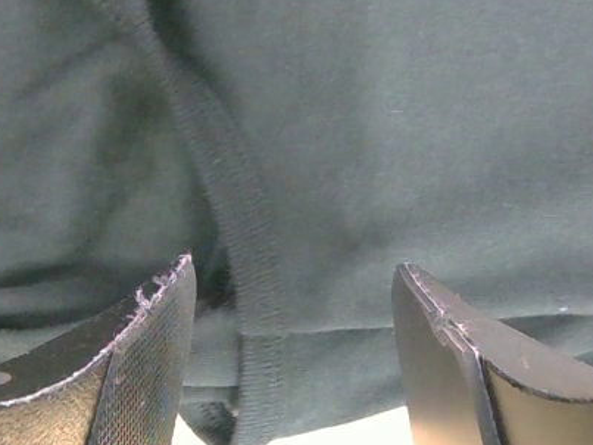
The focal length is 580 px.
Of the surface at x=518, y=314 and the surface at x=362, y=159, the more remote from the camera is the surface at x=518, y=314.
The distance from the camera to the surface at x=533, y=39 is 181mm.
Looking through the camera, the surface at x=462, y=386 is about 89mm away.
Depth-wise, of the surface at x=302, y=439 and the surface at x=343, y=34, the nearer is the surface at x=343, y=34.
